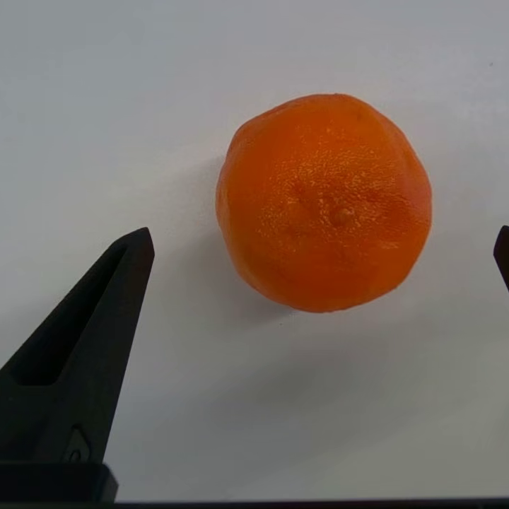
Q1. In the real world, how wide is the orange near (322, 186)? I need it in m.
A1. 0.065 meters.

